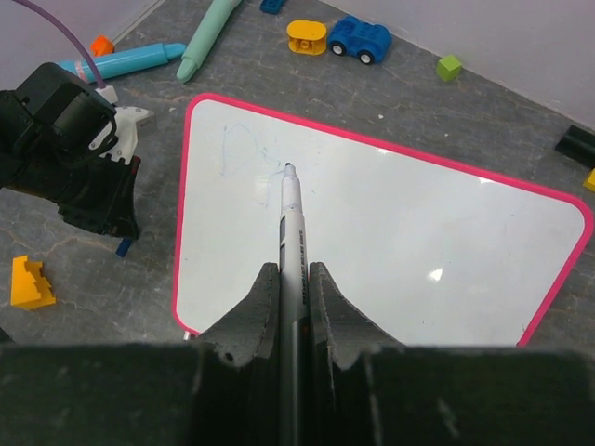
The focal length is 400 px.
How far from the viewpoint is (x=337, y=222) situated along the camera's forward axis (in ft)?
1.19

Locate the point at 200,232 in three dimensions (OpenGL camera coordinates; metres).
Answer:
(-0.101, -0.010, -0.420)

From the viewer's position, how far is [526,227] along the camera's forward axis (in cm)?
30.8

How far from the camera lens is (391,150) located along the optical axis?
32.4 centimetres

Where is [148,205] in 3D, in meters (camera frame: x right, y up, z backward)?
(-0.212, 0.025, -0.573)

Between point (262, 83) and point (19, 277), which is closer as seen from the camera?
point (19, 277)

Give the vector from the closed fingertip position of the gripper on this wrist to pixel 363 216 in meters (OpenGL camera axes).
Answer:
(0.058, 0.023, -0.203)

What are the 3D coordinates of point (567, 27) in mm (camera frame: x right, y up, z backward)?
(332, 241, -486)

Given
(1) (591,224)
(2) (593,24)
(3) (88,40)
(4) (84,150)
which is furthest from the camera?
(3) (88,40)

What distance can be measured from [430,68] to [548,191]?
397 millimetres

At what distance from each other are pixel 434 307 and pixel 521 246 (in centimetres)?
9.0

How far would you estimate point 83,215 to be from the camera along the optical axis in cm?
45.5

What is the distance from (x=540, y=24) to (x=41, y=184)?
60.5 centimetres

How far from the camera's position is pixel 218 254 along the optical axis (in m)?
0.42

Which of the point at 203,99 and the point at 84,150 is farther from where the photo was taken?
the point at 84,150

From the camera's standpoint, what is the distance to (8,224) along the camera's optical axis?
58.0 cm

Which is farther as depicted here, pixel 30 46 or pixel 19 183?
pixel 30 46

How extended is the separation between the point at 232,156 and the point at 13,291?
0.36 metres

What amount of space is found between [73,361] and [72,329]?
1.851 ft

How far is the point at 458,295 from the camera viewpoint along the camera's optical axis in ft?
1.14

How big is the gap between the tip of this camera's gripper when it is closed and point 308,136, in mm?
215

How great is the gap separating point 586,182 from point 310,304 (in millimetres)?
572

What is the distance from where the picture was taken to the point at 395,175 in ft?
1.08

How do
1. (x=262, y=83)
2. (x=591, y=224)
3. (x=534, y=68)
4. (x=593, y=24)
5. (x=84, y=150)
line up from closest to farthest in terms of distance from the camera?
(x=591, y=224)
(x=84, y=150)
(x=593, y=24)
(x=534, y=68)
(x=262, y=83)

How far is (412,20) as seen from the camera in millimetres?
615

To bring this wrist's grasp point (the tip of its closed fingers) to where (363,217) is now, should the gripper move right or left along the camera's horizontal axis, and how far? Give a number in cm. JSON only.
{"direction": "right", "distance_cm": 5.8}

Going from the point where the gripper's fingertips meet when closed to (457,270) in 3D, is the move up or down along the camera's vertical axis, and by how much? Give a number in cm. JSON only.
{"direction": "down", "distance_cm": 2.3}
